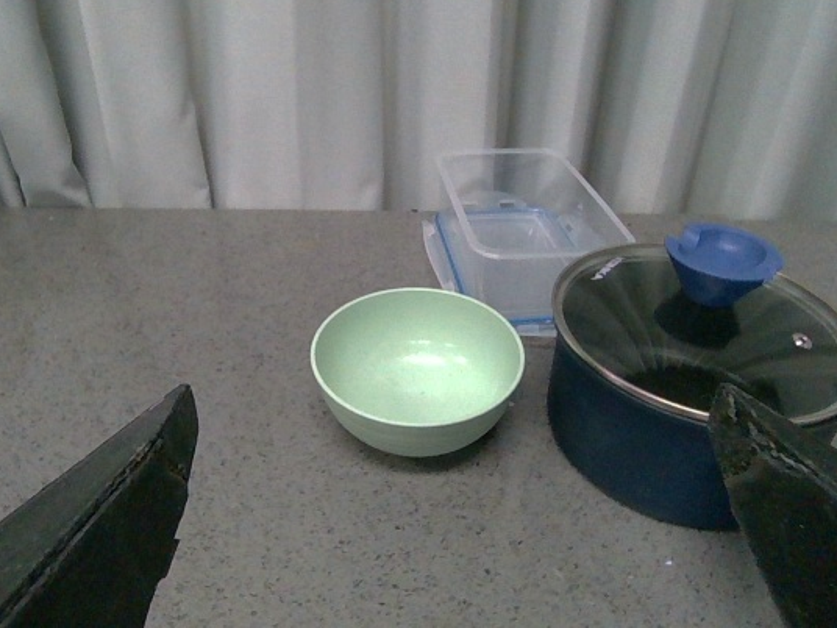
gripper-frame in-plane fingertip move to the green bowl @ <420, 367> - right: 1.3cm / down: 22.6cm
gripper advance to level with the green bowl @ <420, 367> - 28.0cm
